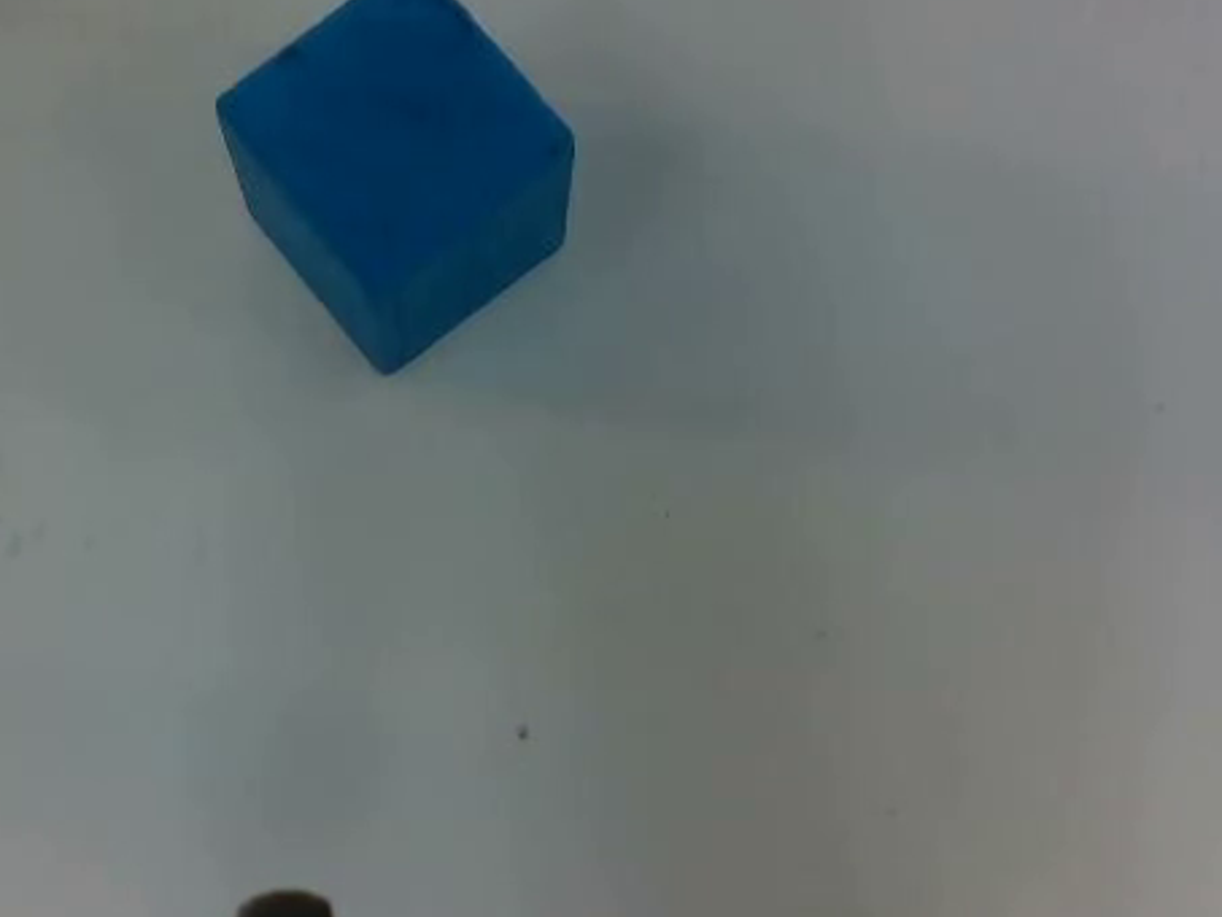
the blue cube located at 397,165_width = 0.062 m.
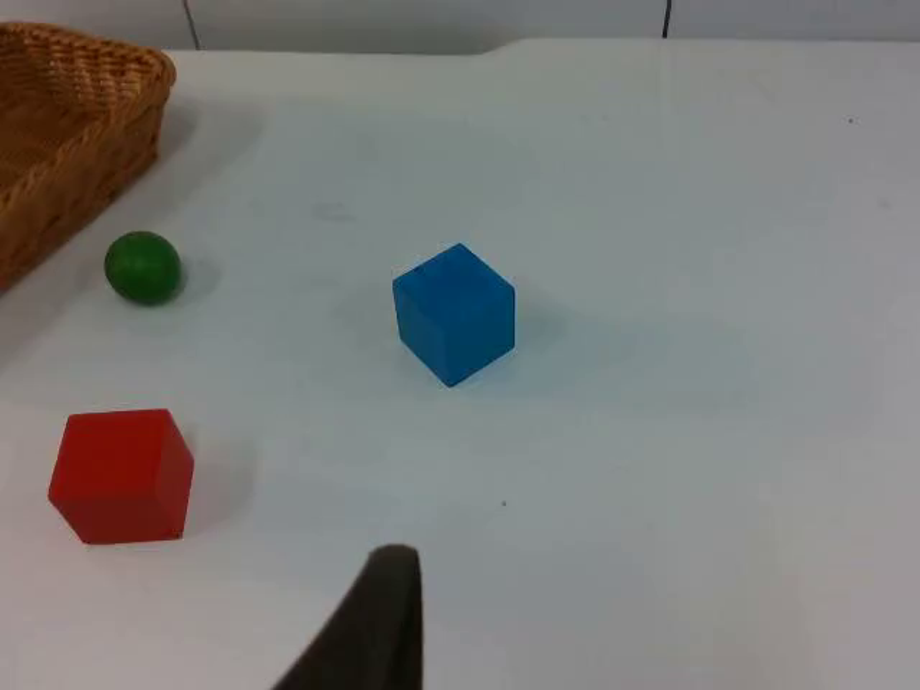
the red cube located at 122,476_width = 0.070 m.
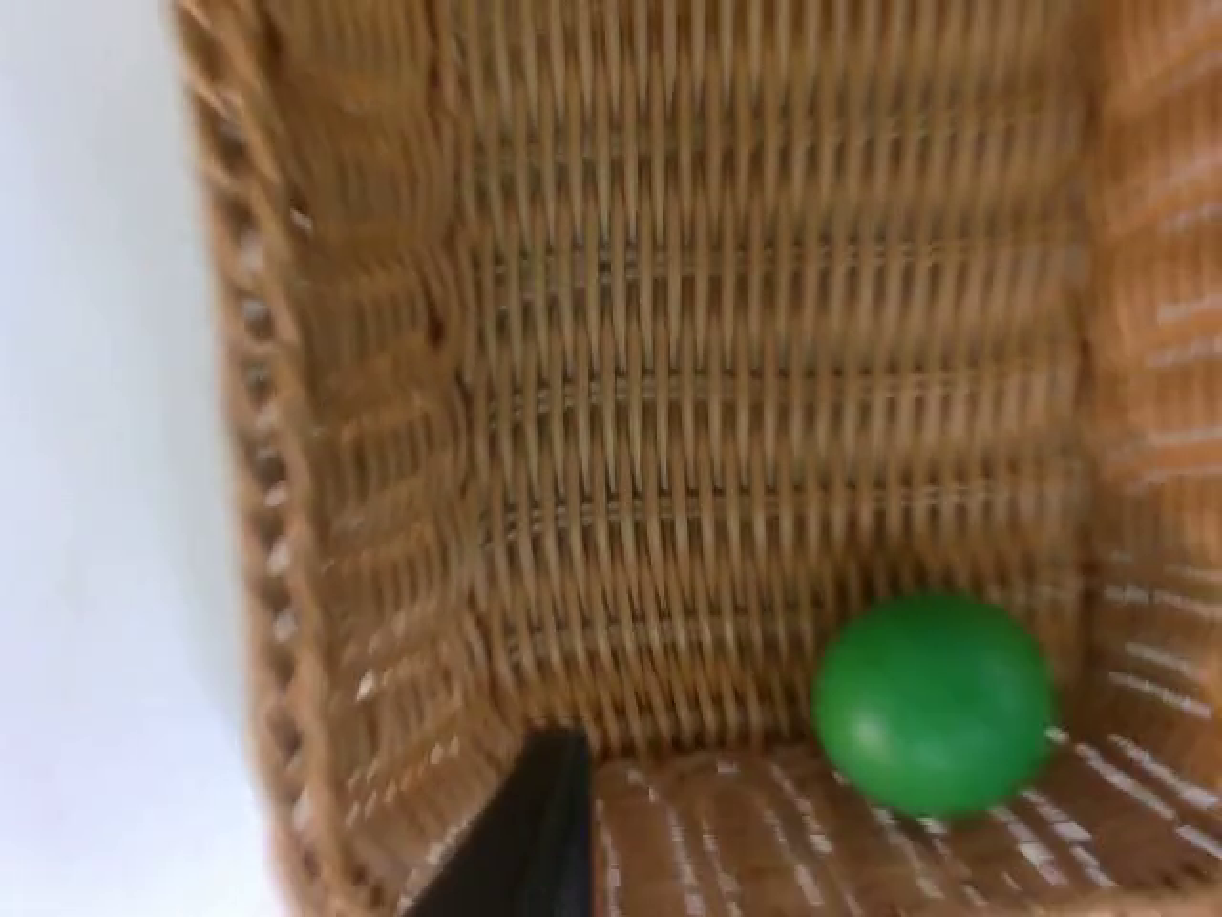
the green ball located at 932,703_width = 0.043 m.
